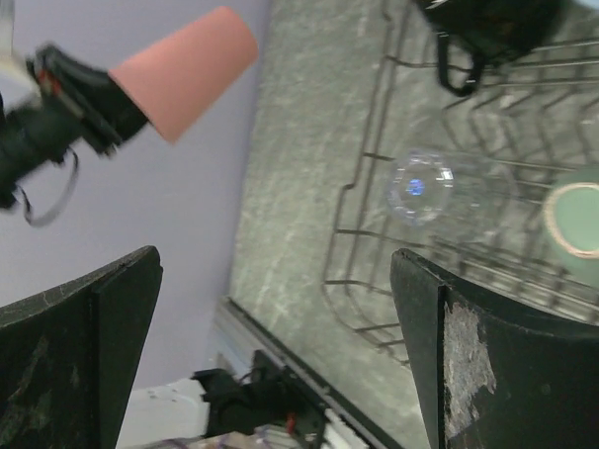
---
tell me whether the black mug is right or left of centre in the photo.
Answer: right
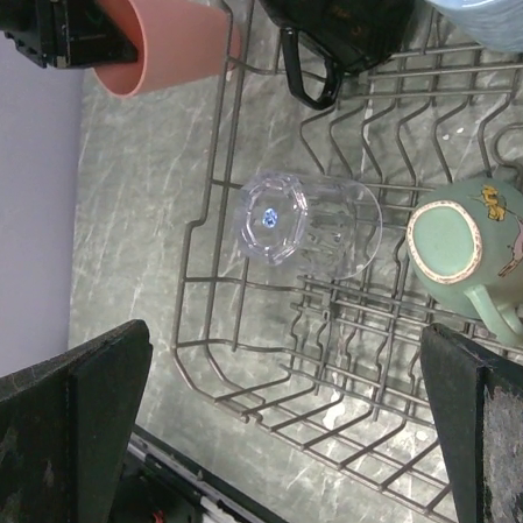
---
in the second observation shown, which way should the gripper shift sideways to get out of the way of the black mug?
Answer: left
